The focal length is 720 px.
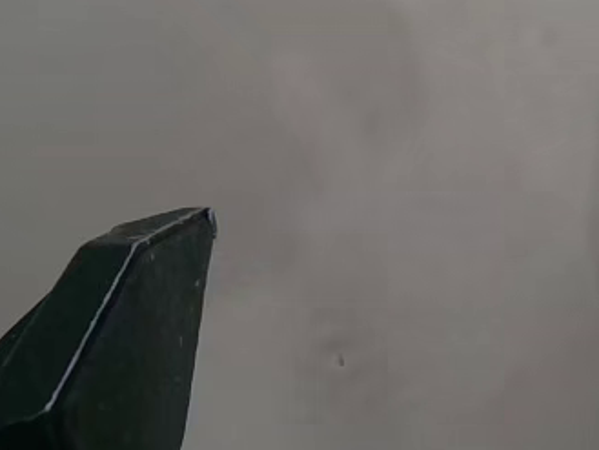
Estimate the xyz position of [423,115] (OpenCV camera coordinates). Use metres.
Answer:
(0.034, -0.030, 0.194)

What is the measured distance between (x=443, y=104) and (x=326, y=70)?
0.111 ft

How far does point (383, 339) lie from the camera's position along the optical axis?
0.171m

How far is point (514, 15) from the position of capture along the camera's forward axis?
0.210 m

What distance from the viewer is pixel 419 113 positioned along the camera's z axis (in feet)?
0.636

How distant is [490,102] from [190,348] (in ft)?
0.441

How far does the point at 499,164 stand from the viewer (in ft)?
0.639

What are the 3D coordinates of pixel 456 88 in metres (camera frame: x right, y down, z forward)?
(0.044, -0.039, 0.199)

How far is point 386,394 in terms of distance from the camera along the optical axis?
0.166 m

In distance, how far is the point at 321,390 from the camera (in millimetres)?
163

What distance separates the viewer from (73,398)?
0.064 metres

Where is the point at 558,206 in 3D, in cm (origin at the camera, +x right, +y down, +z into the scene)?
(7.2, -0.5, 19.4)

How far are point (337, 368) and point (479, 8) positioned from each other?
0.115 m

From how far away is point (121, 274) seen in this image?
7.6 centimetres

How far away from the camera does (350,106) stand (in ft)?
0.624
